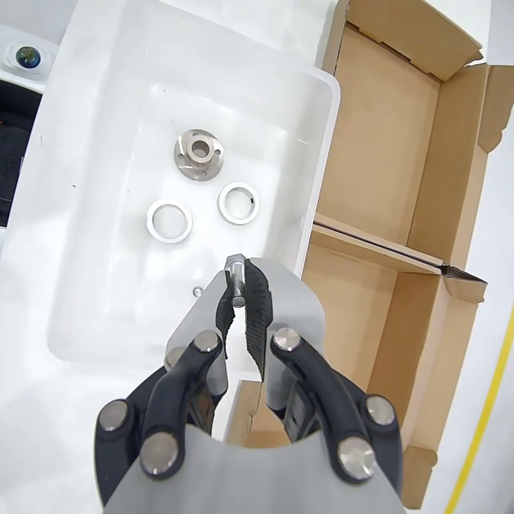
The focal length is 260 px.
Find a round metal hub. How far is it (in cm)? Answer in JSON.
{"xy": [200, 152], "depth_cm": 29.2}
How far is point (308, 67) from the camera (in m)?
0.24
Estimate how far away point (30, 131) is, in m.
0.54
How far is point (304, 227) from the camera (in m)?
0.25
